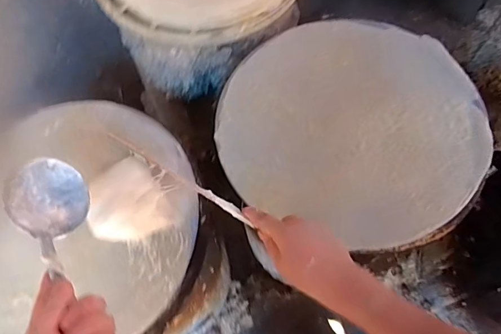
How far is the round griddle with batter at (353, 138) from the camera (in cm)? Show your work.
Endpoints: (214, 136), (493, 138)
Actual size ~ 39.8 cm
Apparent size = sqrt((493 - 214)**2 + (138 - 136)**2) = 279 px
Focal length ~ 390 px
Distance from the camera = focal length * actual size / apparent size = 390 * 39.8 / 279 = 55.6 cm
